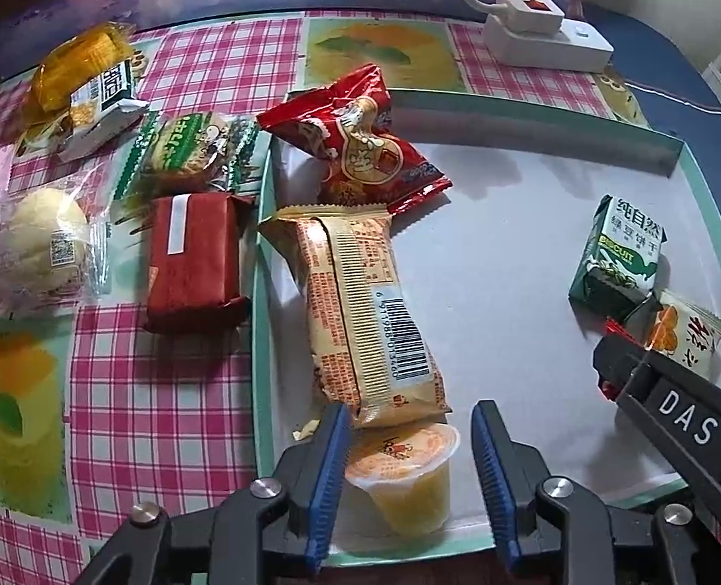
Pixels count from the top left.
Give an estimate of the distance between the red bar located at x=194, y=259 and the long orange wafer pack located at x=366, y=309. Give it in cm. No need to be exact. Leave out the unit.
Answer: 8
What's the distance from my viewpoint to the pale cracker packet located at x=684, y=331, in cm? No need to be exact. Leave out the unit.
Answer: 17
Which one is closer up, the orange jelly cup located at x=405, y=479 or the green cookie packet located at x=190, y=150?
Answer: orange jelly cup
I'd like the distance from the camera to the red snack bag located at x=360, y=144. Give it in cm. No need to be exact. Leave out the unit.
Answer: 18
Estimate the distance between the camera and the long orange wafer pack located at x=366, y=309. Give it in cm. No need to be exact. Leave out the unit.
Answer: 15
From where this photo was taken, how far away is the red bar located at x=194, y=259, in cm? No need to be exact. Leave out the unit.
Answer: 18
